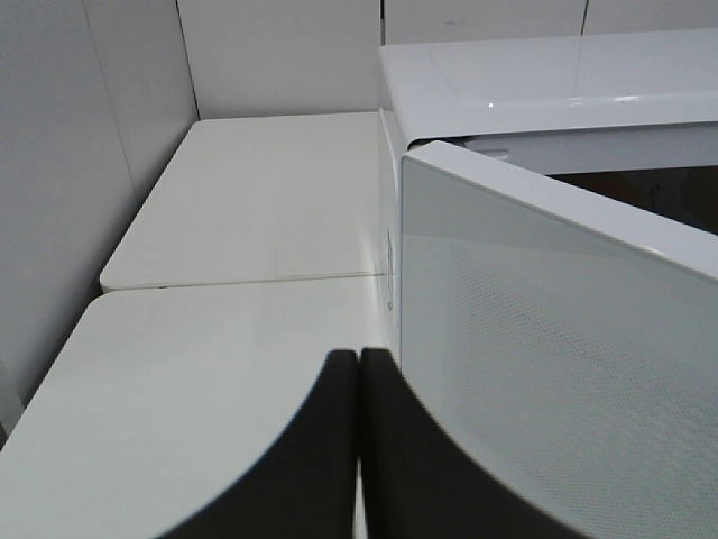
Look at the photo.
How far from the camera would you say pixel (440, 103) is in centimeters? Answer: 35.7cm
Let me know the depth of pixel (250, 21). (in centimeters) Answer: 101.2cm
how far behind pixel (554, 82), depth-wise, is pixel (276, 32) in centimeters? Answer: 63.9cm
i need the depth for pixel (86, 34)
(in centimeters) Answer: 69.0cm
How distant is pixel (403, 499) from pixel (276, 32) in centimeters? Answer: 105.4cm
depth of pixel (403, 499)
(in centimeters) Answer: 6.6cm
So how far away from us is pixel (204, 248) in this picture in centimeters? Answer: 70.5cm
